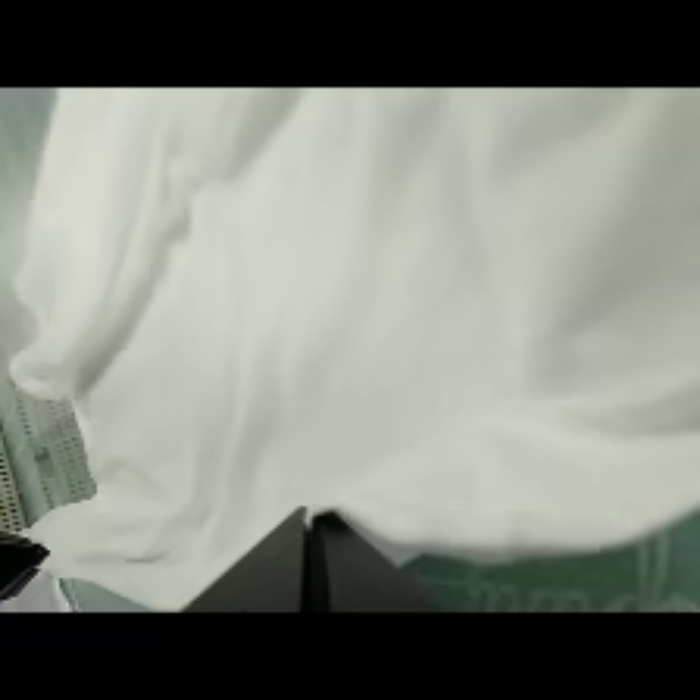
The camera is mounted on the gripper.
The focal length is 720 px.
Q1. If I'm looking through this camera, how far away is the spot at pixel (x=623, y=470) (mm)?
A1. 199 mm.

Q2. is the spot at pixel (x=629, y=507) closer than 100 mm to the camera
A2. No.

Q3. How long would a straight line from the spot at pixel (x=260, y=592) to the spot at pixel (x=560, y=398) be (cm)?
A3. 11.6 cm.

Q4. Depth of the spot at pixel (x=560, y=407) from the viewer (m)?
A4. 0.210 m.

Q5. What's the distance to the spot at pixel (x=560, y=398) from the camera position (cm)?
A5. 21.0 cm.

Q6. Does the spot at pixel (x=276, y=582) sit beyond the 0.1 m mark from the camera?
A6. Yes.

